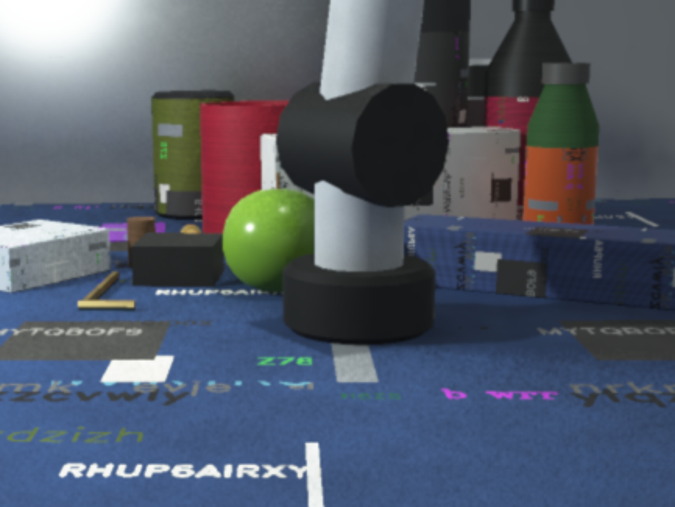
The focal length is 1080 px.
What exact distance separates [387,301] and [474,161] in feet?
0.840

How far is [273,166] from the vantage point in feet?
2.389

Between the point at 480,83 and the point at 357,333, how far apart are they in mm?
470

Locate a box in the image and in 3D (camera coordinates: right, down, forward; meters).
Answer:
(24, 255), at (-0.195, 0.001, 0.660)

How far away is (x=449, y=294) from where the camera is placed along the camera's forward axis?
0.661m

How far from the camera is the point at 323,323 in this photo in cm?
54.3

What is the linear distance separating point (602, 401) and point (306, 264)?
0.174m

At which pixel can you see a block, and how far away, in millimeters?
(178, 259), 673 millimeters

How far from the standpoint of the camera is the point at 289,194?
0.647 metres

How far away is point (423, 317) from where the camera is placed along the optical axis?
1.820 ft

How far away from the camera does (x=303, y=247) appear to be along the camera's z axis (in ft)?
2.077

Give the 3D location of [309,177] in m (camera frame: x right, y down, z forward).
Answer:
(-0.015, -0.039, 0.559)

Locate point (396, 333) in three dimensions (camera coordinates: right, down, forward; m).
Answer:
(0.029, 0.040, 0.544)

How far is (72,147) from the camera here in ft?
4.292

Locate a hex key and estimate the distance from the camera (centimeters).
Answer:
(105,304), 61.0 centimeters

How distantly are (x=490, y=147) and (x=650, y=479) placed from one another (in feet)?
1.378

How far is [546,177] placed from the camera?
2.406 ft
